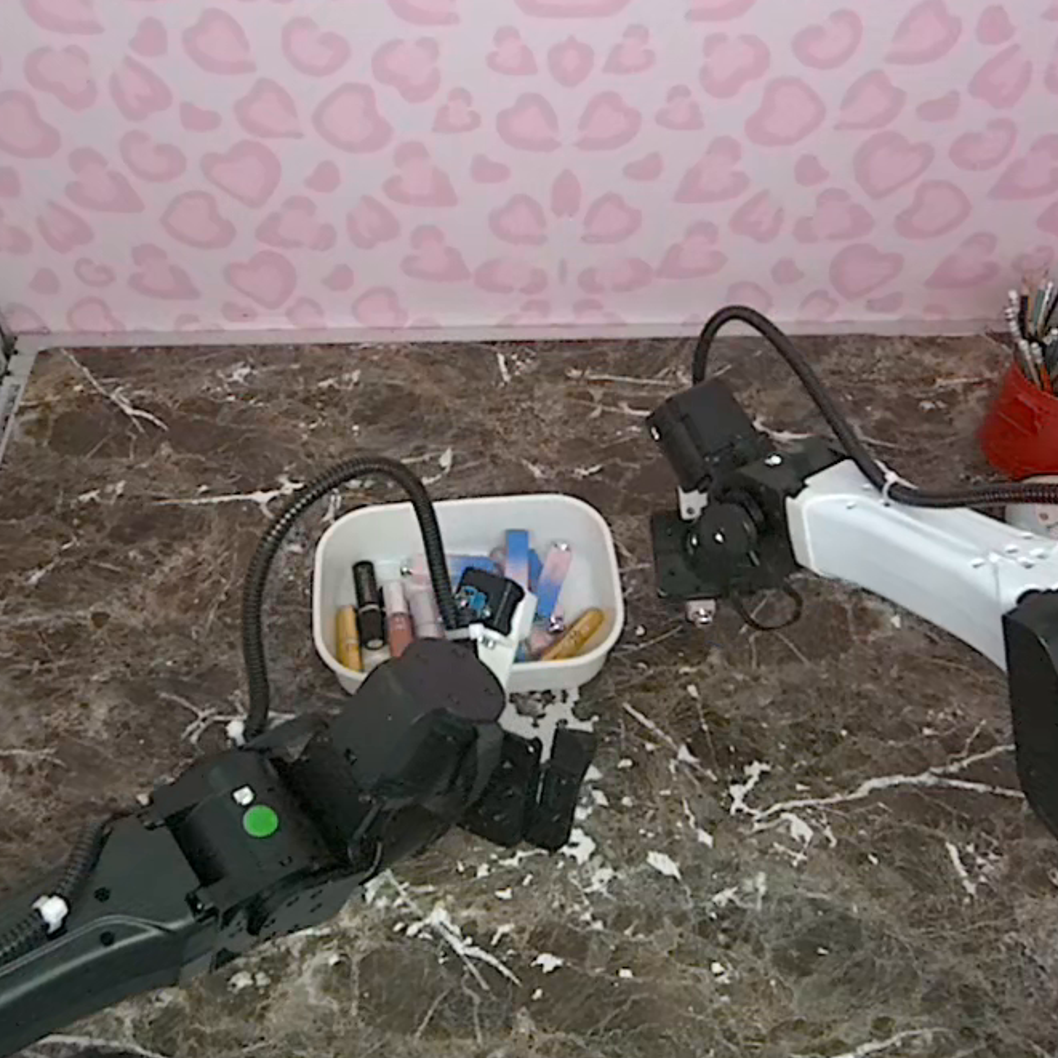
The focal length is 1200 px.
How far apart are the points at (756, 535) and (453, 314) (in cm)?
60.5
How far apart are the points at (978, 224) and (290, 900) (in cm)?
96.0
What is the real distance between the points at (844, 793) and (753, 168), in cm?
57.0
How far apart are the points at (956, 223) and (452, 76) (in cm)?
52.2
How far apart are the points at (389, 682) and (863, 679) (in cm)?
56.2
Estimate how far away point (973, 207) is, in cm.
116.8
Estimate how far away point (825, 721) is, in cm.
96.3
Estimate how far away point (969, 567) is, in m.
0.60
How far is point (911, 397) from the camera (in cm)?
119.0
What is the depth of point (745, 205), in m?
1.16
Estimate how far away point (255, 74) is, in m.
1.05
